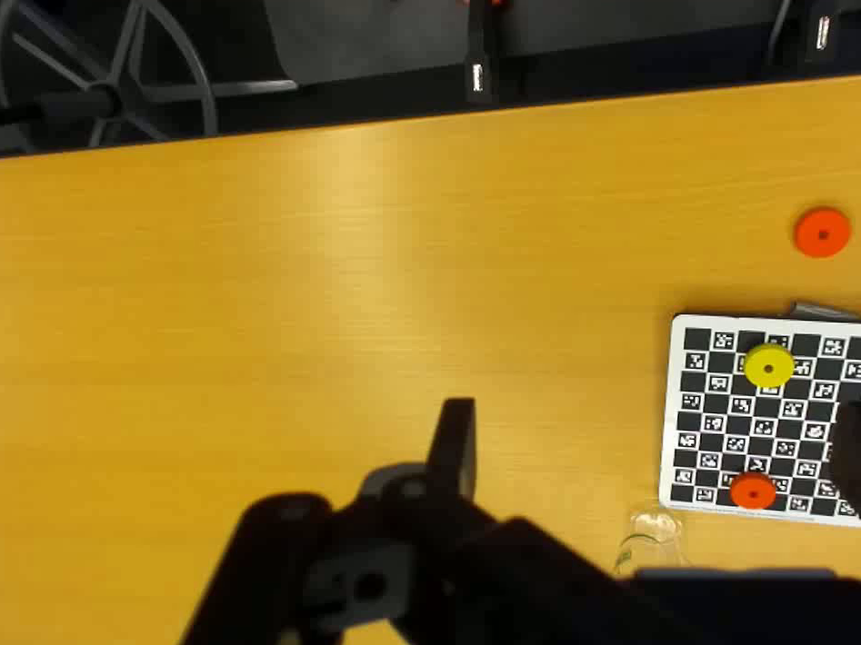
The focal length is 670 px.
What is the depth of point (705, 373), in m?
0.540
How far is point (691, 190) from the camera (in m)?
0.494
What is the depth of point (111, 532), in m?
0.794
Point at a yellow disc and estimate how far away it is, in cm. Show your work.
Pixel: (768, 369)
Opposite edges: (745, 365), (793, 365)
Size in the image = 793 - 745 = 48 px
Actual size ~ 3.6 cm
Distance from the camera = focal length * actual size / size in the image = 670 * 3.6 / 48 = 50.2 cm
